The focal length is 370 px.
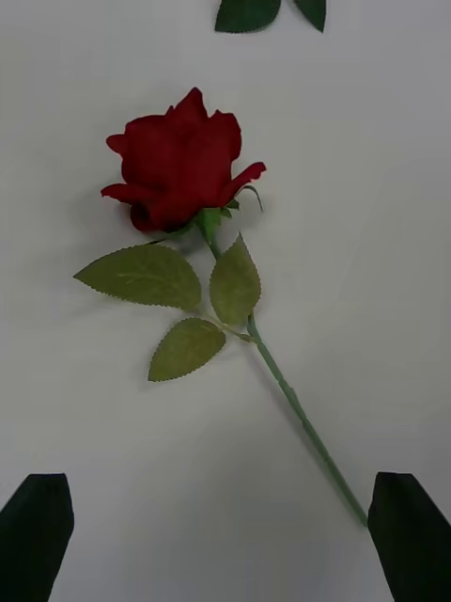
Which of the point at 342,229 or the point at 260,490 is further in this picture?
the point at 342,229

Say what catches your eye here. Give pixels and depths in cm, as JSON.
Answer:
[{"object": "white table", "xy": [94, 423], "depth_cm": 21.7}]

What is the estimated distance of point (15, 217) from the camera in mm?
216

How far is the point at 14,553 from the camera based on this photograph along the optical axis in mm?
79

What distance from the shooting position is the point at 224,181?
209 millimetres

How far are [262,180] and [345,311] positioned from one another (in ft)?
0.390

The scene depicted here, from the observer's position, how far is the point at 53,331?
0.216m

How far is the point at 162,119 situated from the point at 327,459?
247 millimetres

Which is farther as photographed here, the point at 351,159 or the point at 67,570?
the point at 351,159

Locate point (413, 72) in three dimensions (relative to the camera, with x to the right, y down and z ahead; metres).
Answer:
(0.179, -0.215, 0.343)

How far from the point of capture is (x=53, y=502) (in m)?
0.095

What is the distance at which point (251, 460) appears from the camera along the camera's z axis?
0.810 ft

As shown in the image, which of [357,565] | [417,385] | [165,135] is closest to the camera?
[165,135]

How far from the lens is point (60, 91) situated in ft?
0.763

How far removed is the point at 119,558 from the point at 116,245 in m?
0.187

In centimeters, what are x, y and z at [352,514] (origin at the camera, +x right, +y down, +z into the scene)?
(9.5, 15.7, 26.8)

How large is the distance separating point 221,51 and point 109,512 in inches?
12.80

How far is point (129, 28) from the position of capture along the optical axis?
0.253m
